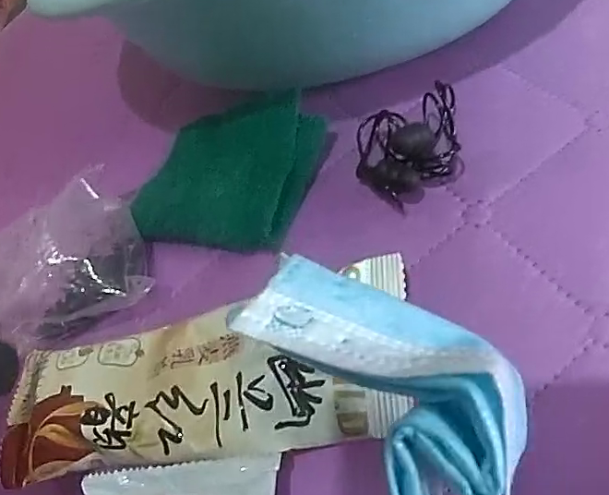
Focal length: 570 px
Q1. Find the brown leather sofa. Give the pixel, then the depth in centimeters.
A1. The camera can't see the brown leather sofa from here.

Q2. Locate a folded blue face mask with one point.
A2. 434,368

